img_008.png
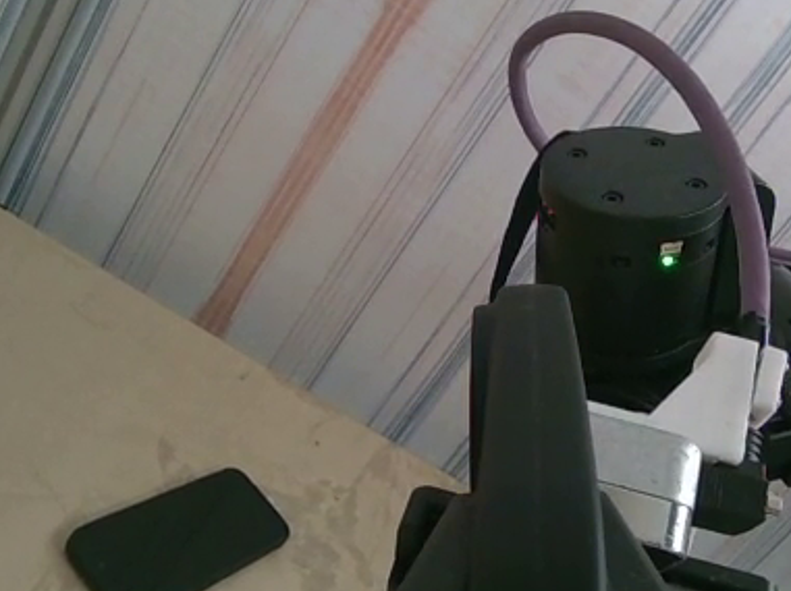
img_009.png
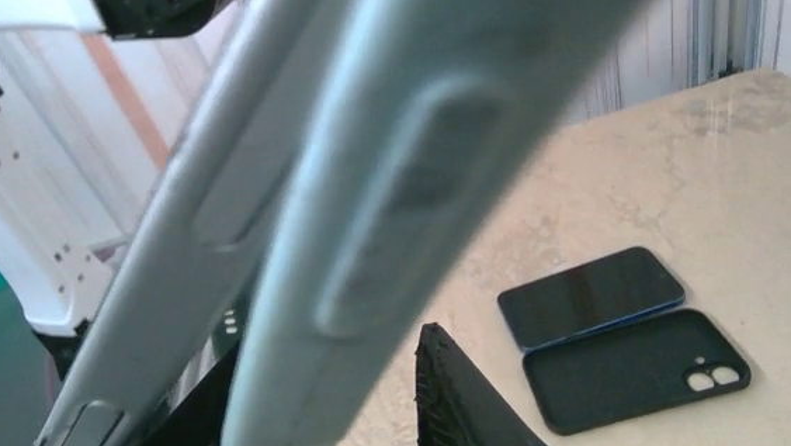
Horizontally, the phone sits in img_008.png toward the left.
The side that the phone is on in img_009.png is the right.
